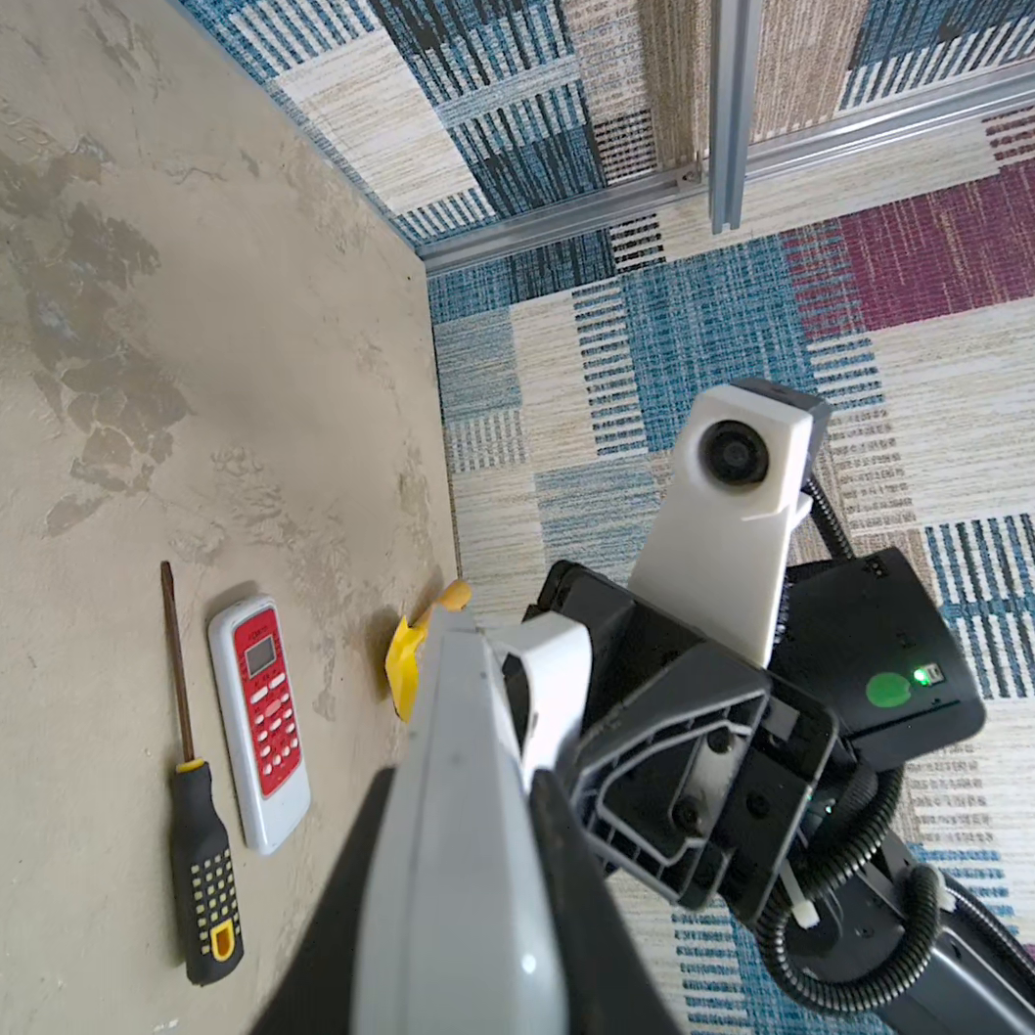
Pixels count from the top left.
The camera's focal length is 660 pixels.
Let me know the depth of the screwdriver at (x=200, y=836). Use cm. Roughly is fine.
33cm.
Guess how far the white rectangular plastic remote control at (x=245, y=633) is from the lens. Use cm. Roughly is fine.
39cm.
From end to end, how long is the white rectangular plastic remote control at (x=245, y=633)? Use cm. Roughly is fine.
14cm.
